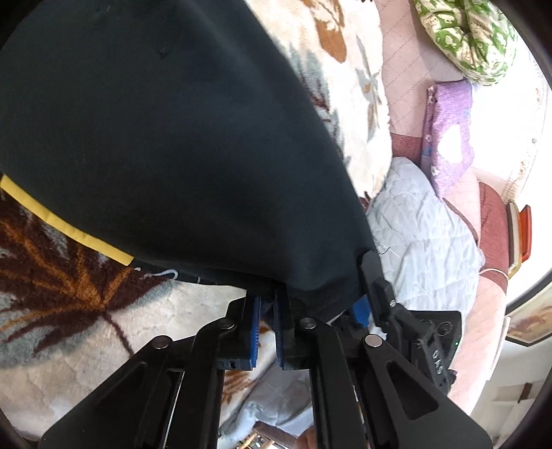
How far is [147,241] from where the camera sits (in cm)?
8.2

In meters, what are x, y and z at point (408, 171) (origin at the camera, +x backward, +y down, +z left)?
(-0.362, -0.116, -0.302)

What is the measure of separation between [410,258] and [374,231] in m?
0.080

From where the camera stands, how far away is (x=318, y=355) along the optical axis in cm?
6.2

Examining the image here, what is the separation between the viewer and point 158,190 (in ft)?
0.243

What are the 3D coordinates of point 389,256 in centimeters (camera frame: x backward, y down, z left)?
(-29.2, 4.8, -19.6)

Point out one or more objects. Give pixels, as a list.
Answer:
- pants [179, 145]

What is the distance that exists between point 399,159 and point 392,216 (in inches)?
6.74

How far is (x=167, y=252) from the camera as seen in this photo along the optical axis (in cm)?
8.8

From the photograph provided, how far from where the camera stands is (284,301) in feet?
0.321

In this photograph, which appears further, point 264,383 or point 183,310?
point 264,383

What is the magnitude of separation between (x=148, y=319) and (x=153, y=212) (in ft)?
0.190

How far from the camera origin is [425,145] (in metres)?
0.336

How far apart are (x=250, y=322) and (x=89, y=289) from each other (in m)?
0.073

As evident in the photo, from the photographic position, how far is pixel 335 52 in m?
0.147

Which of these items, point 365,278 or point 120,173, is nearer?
point 120,173

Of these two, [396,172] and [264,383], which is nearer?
[264,383]

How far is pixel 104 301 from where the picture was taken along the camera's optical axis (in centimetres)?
7.1
